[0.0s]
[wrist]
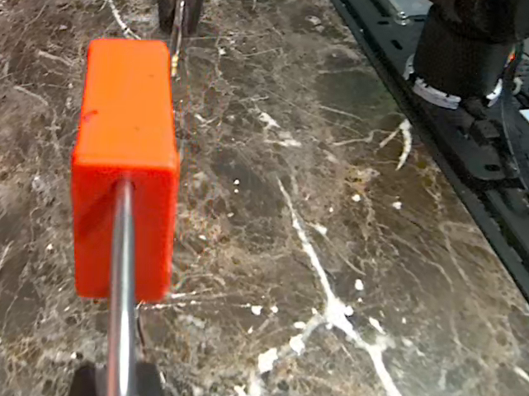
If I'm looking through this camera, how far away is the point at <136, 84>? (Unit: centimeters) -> 11.8
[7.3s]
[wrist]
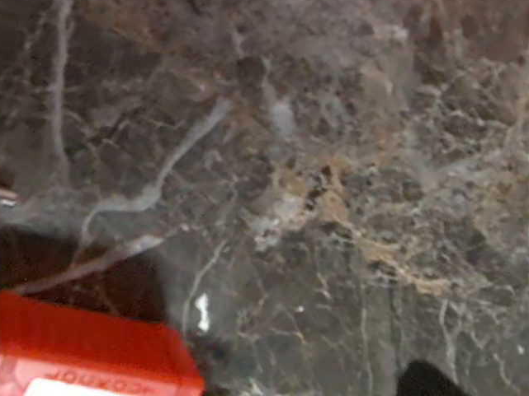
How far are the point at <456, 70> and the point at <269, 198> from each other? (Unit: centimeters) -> 6.1
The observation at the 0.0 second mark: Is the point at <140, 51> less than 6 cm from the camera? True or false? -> False.
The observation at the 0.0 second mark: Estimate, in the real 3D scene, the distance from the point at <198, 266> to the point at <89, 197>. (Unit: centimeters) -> 27.4
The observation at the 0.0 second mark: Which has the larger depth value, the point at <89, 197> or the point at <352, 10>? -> point at <352, 10>
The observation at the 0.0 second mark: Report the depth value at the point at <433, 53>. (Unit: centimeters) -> 47.6
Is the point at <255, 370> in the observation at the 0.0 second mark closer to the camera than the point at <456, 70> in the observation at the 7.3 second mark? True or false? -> False.
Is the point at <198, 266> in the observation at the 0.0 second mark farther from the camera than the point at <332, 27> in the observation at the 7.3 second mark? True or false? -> True.
